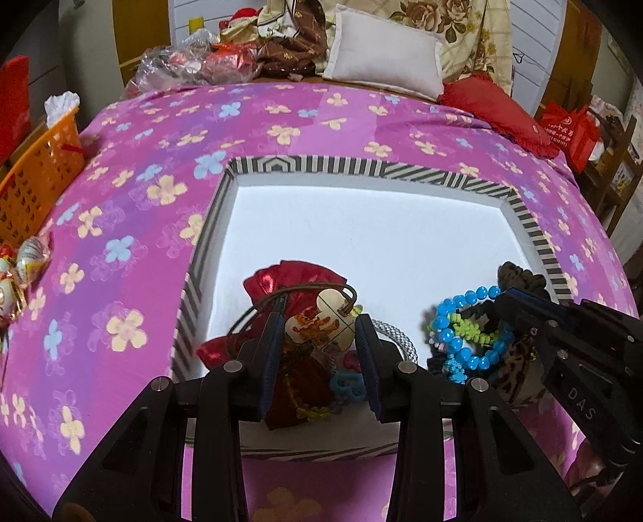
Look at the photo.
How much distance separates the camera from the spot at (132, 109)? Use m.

The z-distance from the camera to the spot at (132, 109) is 0.38 meters.

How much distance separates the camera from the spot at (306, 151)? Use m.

The z-distance from the camera to the spot at (306, 151) is 0.28 meters.

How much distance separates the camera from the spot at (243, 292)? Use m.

The z-distance from the camera to the spot at (243, 292) is 0.17 meters.

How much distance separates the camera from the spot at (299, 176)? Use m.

The z-distance from the camera to the spot at (299, 176) is 0.23 meters.

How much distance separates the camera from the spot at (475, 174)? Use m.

The z-distance from the camera to the spot at (475, 174) is 0.30 meters.

